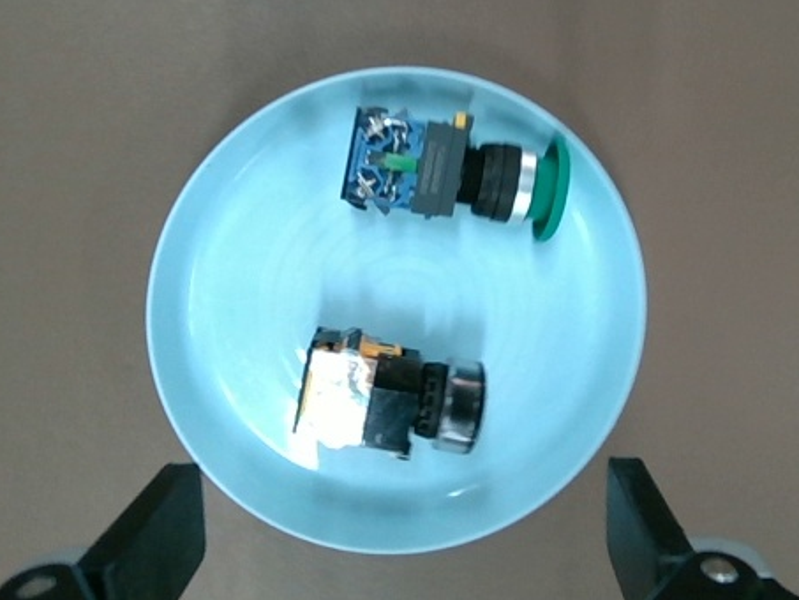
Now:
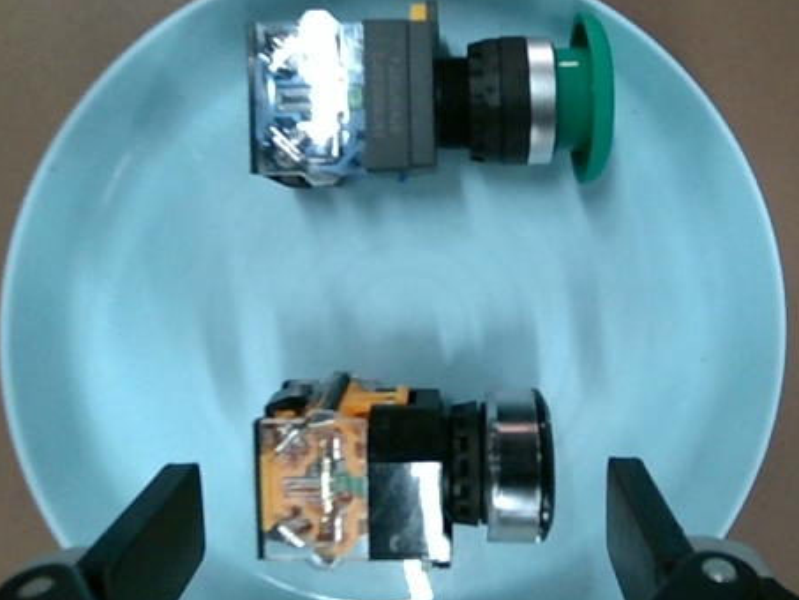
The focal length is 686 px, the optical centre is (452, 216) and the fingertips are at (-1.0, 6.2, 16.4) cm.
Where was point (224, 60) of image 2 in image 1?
[327, 116]
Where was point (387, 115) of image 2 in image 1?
[430, 181]
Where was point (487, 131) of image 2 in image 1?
[487, 201]
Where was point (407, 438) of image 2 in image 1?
[399, 376]
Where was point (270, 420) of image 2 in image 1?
[317, 350]
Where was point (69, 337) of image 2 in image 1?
[186, 272]
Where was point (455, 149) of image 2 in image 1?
[463, 203]
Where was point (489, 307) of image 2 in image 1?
[459, 304]
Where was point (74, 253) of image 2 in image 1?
[201, 218]
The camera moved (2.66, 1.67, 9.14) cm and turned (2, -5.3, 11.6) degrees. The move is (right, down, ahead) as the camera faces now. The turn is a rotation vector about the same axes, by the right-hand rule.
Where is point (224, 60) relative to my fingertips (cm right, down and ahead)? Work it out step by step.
In image 1: (327, 116)
Lens distortion: small
Corrected for the turn = (327, 116) rotated by (-2, 5.3, -11.6) degrees = (377, 162)
Disparity in x = 377 - 224 = 153 px
Pixels from centre = 377 - 452 = -75 px
Depth = (focal length * move right - pixels from centre * move ahead) / disparity = (686 * 2.66 - (-75) * 9.14) / 153 = (1824.76 - (-685.5)) / 153 = 2510.26 / 153 = 16.4 cm
Right of the camera = (x - centre x) * depth / focal length = (224 - 452) * 16.4 / 686 = -5.5 cm
Down from the camera = (y - centre y) * depth / focal length = (60 - 216) * 16.4 / 686 = -3.7 cm
From the fingertips = (right, down, depth) - fingertips = (-5.5, -3.7, 16.4) - (-1.0, 6.2, 16.4) = (-4.5, -9.9, 0.0) cm
Would closing now pinch that exact spot? no
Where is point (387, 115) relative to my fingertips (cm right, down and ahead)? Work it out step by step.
In image 1: (430, 181)
Lens distortion: small
Corrected for the turn = (430, 181) rotated by (-2, 5.3, -11.6) degrees = (489, 204)
Disparity in x = 489 - 387 = 102 px
Pixels from centre = 489 - 452 = 37 px
Depth = (focal length * move right - pixels from centre * move ahead) / disparity = (686 * 2.66 - 37 * 9.14) / 102 = (1824.76 - 338.18) / 102 = 1486.58 / 102 = 14.6 cm
Right of the camera = (x - centre x) * depth / focal length = (387 - 452) * 14.6 / 686 = -1.4 cm
Down from the camera = (y - centre y) * depth / focal length = (115 - 216) * 14.6 / 686 = -2.1 cm
From the fingertips = (right, down, depth) - fingertips = (-1.4, -2.1, 14.6) - (-1.0, 6.2, 16.4) = (-0.4, -8.3, -1.8) cm
Would closing now pinch that exact spot? no
